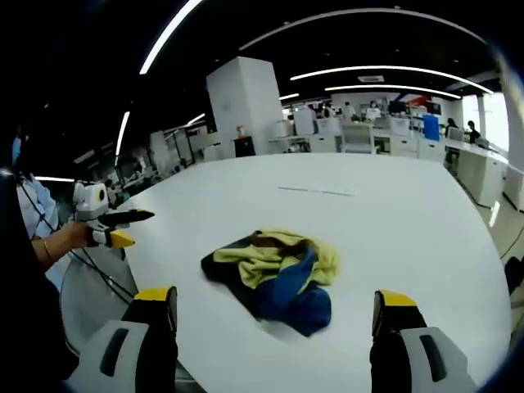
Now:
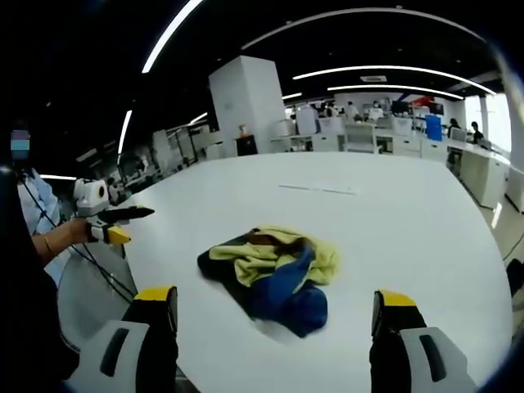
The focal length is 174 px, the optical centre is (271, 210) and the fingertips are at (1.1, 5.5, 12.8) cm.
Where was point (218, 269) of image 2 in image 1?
[221, 271]
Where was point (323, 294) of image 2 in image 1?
[327, 294]
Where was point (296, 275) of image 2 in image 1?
[300, 276]
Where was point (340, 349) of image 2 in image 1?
[343, 347]
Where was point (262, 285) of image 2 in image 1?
[267, 286]
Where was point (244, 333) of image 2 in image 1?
[248, 334]
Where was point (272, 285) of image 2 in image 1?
[276, 286]
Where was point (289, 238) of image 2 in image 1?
[292, 240]
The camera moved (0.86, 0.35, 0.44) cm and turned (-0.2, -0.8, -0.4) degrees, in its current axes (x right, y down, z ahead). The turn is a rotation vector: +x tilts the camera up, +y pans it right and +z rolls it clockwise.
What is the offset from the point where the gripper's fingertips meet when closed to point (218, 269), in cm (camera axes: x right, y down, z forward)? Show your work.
In image 1: (221, 271)
Lens distortion: small
Without the rotation = (221, 271) rotated by (0.2, 0.8, 0.4) degrees = (223, 270)
Parallax in x = 223 - 218 = 5 px, too small to triangulate
Estimated depth ≈ 29.2 cm
Right of the camera ≈ -9.7 cm
Down from the camera ≈ 10.6 cm
Offset = (right, down, depth) - fingertips = (-9.7, 10.6, 29.2) - (1.1, 5.5, 12.8) = (-10.8, 5.1, 16.4) cm
Between the fingers? no
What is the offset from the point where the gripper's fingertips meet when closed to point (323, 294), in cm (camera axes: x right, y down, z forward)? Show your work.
In image 1: (327, 294)
Lens distortion: too large to triangulate
Estimated depth ≈ 20.5 cm
Right of the camera ≈ 6.9 cm
Down from the camera ≈ 11.1 cm
Offset = (right, down, depth) - fingertips = (6.9, 11.1, 20.5) - (1.1, 5.5, 12.8) = (5.8, 5.6, 7.7) cm
Between the fingers? no
